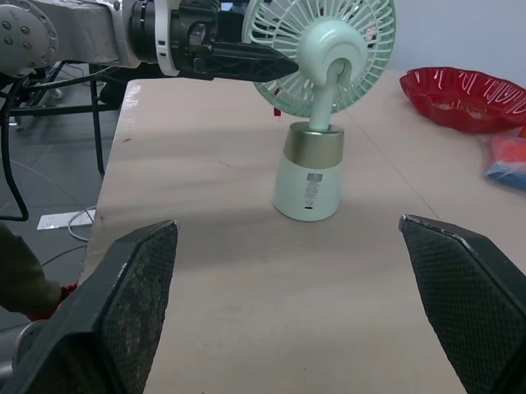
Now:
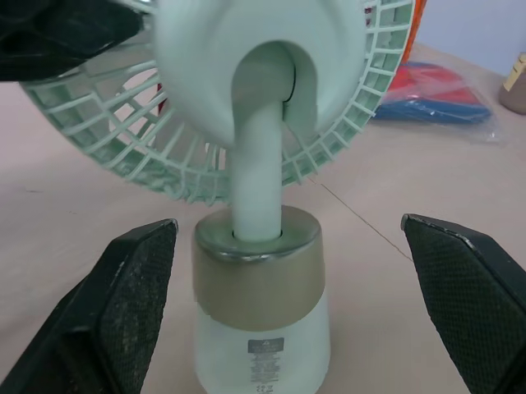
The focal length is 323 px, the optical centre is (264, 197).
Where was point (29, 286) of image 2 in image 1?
[223, 213]
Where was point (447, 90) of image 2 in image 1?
out of view
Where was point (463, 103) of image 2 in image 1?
out of view
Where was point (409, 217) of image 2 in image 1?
on the gripper
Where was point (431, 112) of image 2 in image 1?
out of view
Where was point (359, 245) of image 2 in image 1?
hidden
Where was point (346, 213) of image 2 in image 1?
hidden
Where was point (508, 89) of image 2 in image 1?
out of view
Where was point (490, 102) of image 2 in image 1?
out of view
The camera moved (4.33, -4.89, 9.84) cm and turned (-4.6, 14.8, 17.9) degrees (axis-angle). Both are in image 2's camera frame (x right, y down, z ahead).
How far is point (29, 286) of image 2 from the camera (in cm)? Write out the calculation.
Same point in image 1: (223, 213)
Lens distortion: small
Without the rotation = (223, 213) rotated by (4.6, -14.8, -17.9) degrees = (138, 214)
Disparity in x = 138 - 29 = 109 px
Pixels from centre = 138 - 264 = -126 px
Depth = (focal length * move right - pixels from centre * move ahead) / disparity = (323 * 4.33 - (-126) * 9.84) / 109 = (1398.59 - (-1239.84)) / 109 = 2638.43 / 109 = 24.2 cm
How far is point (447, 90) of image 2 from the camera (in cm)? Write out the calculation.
Same point in image 1: out of view, so can't triangulate
Estimated depth ≈ 37.2 cm
